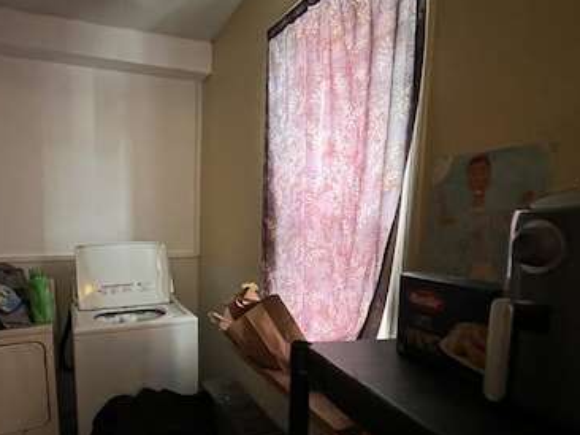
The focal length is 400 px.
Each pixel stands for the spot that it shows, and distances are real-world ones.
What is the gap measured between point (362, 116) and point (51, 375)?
72.0 inches

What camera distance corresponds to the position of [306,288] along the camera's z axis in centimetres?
153

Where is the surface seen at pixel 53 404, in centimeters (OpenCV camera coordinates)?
(-120, 94, 174)

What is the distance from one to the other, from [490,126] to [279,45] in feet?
3.58

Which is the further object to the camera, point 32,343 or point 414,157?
point 32,343

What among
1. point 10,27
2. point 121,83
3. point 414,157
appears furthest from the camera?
point 121,83

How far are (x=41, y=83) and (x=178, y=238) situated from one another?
132cm

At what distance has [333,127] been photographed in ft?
4.70

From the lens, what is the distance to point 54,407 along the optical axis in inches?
68.4

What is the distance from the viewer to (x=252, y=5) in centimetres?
215

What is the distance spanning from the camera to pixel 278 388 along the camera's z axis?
1194 millimetres

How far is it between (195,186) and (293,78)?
4.77ft

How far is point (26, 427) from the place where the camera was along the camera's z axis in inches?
65.5

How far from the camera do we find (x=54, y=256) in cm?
242

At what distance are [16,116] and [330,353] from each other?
2.55 metres

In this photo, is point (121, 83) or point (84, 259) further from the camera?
point (121, 83)

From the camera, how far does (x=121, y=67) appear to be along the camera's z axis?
2580 mm

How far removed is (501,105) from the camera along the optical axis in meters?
0.99

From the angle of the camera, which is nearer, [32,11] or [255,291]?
[255,291]

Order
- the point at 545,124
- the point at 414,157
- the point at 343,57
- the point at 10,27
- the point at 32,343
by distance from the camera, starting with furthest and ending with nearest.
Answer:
the point at 10,27 → the point at 32,343 → the point at 343,57 → the point at 414,157 → the point at 545,124

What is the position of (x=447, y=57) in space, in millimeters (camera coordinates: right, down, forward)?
(374, -383, 1120)

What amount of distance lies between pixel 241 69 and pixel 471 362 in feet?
6.64

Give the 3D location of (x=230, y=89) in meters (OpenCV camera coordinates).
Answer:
(-0.38, -0.73, 2.42)
